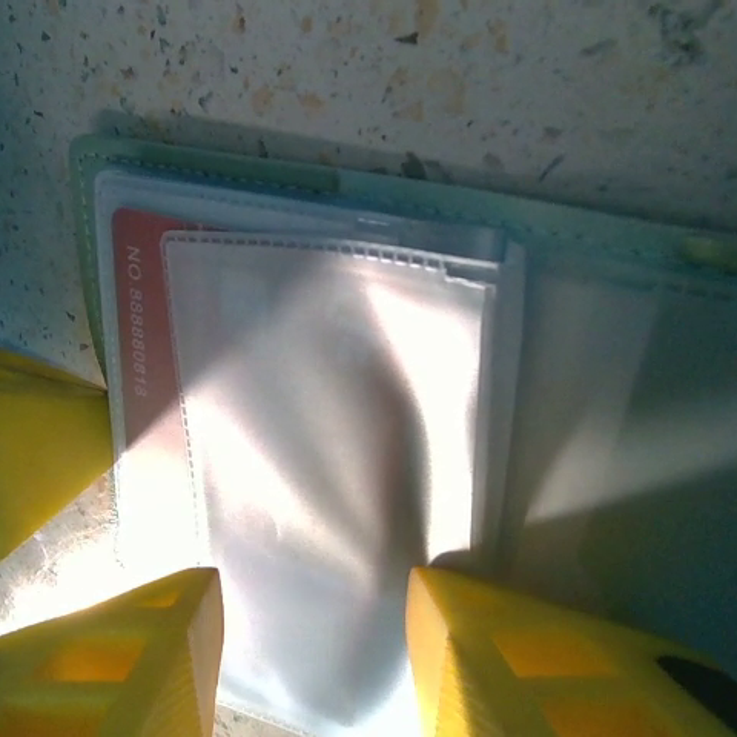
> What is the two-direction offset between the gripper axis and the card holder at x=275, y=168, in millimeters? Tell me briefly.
Move the gripper 6mm left and 60mm up.
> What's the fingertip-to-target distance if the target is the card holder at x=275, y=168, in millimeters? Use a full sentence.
The card holder at x=275, y=168 is located 67mm from the end effector's fingertips.
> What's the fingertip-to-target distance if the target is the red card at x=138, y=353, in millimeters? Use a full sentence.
The red card at x=138, y=353 is located 54mm from the end effector's fingertips.
